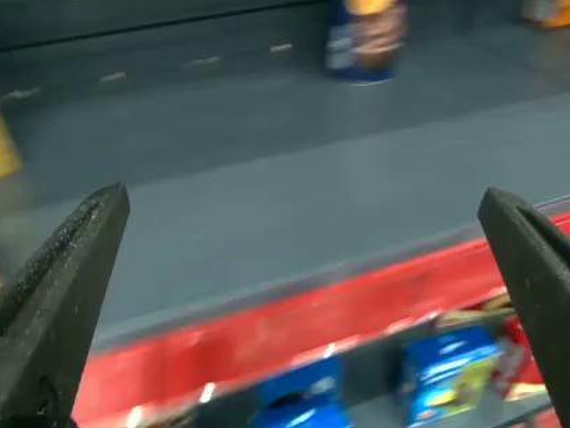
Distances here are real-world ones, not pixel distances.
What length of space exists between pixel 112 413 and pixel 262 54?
1.179 feet

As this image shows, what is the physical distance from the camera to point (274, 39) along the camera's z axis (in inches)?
18.01

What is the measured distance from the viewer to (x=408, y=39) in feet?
1.69

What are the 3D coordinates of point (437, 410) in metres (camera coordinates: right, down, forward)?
(0.192, 0.249, 0.571)

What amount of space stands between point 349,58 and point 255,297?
0.27 m

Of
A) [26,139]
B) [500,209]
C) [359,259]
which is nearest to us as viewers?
[500,209]

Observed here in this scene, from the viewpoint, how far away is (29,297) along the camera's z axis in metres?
0.08

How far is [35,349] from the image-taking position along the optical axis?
2.83 inches

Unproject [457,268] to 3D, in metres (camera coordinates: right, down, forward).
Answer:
(0.100, 0.032, 0.269)

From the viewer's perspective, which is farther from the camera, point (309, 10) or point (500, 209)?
point (309, 10)

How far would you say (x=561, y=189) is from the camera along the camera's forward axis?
308 mm

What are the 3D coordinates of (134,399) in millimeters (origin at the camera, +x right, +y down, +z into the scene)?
(-78, 96, 226)

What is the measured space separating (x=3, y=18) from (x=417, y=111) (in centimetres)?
35.1

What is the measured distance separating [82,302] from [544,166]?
0.33 meters

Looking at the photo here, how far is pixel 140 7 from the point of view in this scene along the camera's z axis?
1.304 feet

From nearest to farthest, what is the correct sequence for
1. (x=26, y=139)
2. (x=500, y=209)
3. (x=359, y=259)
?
1. (x=500, y=209)
2. (x=359, y=259)
3. (x=26, y=139)

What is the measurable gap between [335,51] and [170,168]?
0.657 ft

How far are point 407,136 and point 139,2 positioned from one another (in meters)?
0.26

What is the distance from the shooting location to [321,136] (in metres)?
0.36

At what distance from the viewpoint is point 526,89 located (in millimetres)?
431

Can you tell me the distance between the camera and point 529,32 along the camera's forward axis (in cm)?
54.3

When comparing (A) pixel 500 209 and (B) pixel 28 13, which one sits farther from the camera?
(B) pixel 28 13

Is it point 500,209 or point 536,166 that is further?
point 536,166
